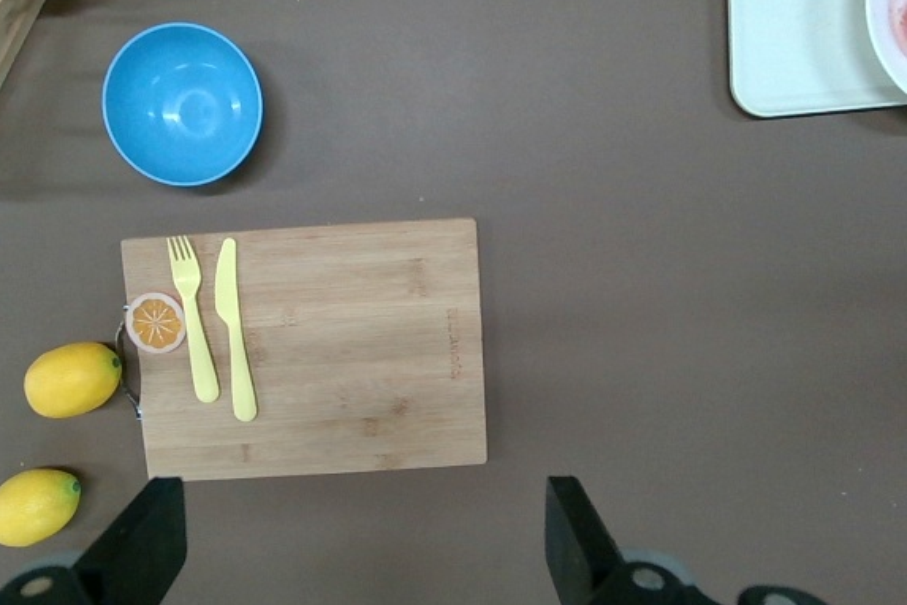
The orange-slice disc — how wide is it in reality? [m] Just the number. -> 0.055
